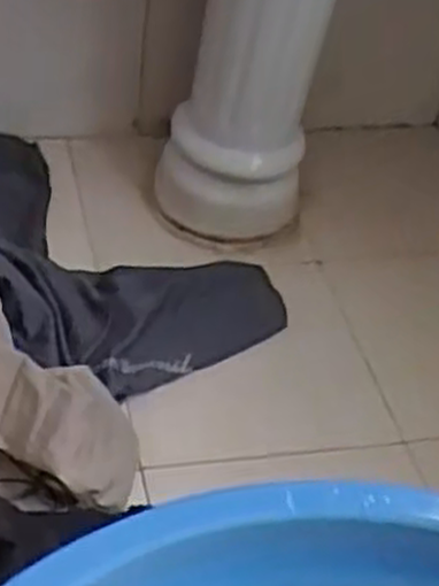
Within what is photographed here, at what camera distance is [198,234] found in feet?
4.088

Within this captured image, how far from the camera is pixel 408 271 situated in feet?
3.999

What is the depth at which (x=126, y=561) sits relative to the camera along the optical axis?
418mm

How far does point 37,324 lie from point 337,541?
66.1 cm

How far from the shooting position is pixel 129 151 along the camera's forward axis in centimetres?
133.7

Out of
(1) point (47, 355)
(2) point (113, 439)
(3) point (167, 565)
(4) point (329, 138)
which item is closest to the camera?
(3) point (167, 565)

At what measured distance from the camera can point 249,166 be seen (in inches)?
46.55

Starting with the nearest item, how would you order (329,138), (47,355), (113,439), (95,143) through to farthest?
(113,439), (47,355), (329,138), (95,143)

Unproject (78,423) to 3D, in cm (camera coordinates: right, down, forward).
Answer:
(-13.5, 12.5, 86.8)

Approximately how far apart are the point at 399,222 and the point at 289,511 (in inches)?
32.63

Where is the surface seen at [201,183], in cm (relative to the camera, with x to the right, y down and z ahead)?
(-2.4, -14.5, 121.6)

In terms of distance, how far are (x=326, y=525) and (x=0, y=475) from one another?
1.719 ft

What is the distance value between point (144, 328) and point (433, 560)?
2.097 ft

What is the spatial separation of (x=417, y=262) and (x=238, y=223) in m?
0.240

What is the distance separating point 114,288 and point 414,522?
661 mm

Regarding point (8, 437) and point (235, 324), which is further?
point (235, 324)

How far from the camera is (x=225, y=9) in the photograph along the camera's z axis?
105.7cm

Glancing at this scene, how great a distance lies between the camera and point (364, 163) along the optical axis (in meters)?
1.217

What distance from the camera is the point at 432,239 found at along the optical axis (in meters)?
1.240

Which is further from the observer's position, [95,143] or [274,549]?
[95,143]

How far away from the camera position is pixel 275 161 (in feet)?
3.856

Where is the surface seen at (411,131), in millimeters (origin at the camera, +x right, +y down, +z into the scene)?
(255, -215, 1252)

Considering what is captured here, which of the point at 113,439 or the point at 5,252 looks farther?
the point at 5,252
